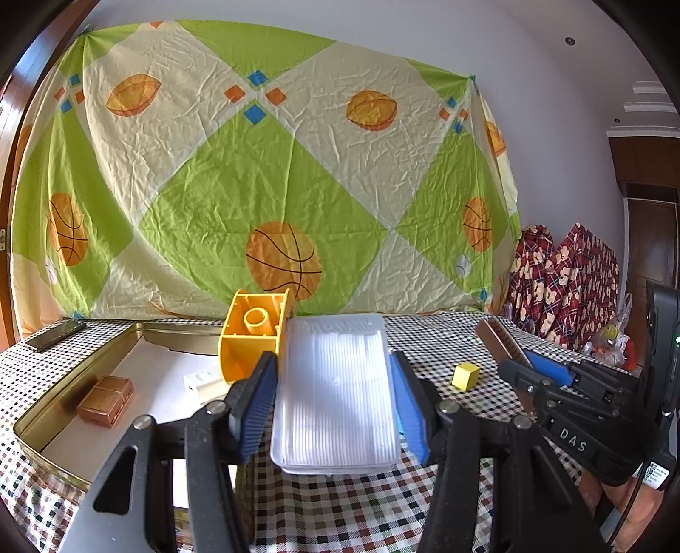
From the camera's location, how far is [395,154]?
1.770ft

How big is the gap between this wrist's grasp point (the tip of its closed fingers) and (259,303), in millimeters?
50

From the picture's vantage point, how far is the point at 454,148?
0.590 m

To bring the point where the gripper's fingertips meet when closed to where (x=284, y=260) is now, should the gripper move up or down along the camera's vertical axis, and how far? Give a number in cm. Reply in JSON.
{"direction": "up", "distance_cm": 9.4}

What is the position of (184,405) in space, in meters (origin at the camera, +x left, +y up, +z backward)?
(0.156, -0.120, -0.221)

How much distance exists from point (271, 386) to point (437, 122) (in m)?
0.752

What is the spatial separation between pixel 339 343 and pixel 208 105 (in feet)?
1.773

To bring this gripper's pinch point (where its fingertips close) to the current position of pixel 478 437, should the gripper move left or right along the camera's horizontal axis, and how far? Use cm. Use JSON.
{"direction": "right", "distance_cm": 4.2}

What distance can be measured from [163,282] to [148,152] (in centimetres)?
27.1

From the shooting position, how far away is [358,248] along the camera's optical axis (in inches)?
21.62

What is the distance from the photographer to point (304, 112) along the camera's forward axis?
0.454m

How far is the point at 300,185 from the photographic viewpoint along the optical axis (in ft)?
1.587

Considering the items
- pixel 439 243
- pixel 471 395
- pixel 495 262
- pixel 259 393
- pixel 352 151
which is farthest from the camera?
pixel 495 262

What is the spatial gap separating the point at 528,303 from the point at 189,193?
0.997 m

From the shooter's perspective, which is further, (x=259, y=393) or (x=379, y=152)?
(x=379, y=152)

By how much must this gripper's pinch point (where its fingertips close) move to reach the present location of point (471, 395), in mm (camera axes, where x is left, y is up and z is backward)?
(-180, -100, -151)

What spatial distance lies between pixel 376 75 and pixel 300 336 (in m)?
0.685

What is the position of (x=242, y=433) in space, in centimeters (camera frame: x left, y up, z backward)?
(2.8, -4.4, -6.8)

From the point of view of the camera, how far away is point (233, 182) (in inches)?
17.25

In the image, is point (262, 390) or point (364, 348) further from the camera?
point (364, 348)

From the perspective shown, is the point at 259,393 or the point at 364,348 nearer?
the point at 259,393

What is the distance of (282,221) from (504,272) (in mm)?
748

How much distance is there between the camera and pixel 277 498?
0.135 meters

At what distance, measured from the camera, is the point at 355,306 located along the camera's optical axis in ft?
1.893

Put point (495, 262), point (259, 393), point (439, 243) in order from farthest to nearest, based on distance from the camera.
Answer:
point (495, 262)
point (439, 243)
point (259, 393)

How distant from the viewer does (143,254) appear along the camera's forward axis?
0.422m

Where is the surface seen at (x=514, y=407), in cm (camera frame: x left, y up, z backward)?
(-22.6, -14.5, -24.0)
